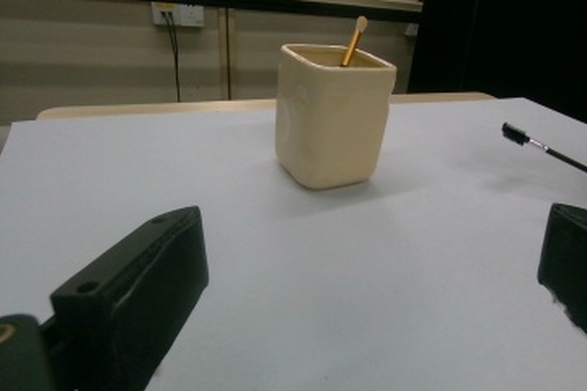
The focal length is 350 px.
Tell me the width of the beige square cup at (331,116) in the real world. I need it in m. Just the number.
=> 0.098
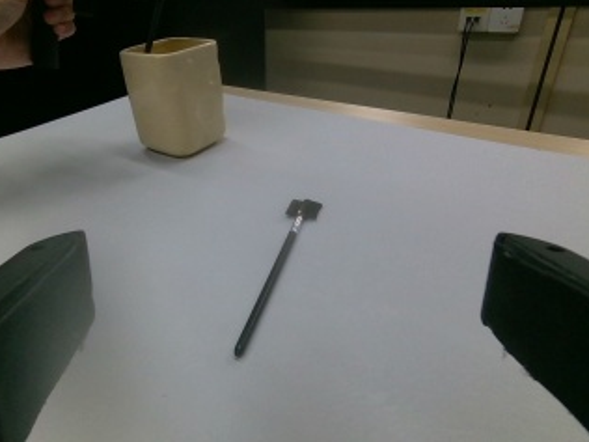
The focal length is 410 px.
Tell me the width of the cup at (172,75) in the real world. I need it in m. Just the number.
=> 0.099
